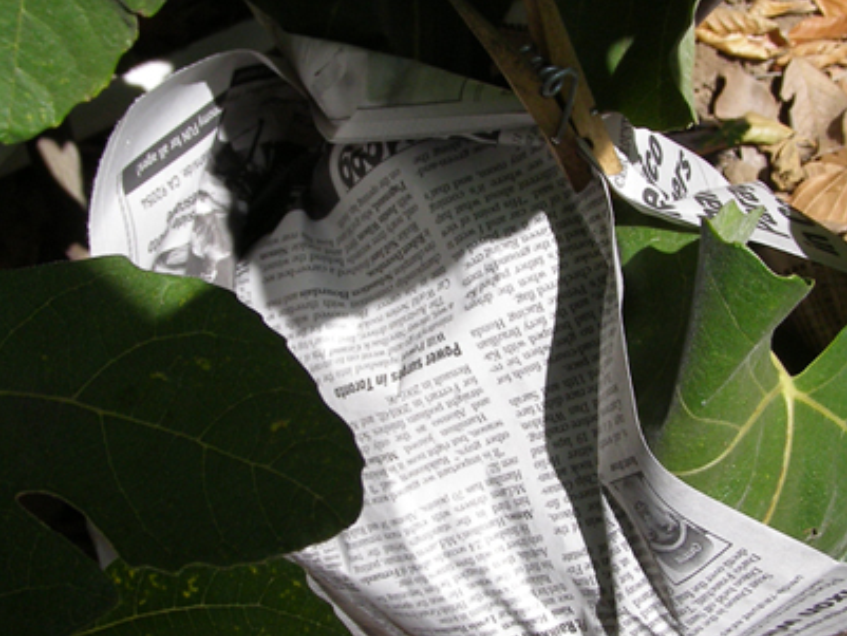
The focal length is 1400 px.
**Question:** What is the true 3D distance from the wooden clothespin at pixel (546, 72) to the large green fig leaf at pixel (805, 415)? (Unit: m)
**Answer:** 0.135 metres

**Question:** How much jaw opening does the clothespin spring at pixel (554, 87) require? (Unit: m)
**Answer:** 0.011 metres

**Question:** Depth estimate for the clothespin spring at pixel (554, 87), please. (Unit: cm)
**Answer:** 42.4 centimetres

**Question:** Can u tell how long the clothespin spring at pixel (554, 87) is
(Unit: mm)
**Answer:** 30 millimetres

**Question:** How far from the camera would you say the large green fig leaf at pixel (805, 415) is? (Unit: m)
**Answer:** 0.442 metres

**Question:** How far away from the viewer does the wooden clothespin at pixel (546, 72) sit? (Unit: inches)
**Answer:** 16.7 inches

